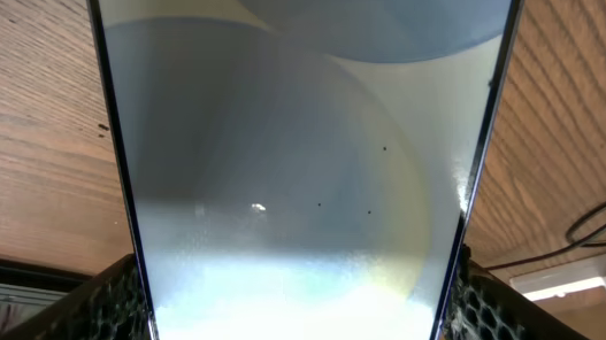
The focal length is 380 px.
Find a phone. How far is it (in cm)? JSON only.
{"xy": [301, 53], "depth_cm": 6.6}
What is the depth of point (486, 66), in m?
0.066
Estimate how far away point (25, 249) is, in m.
0.305
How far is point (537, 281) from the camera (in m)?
0.486
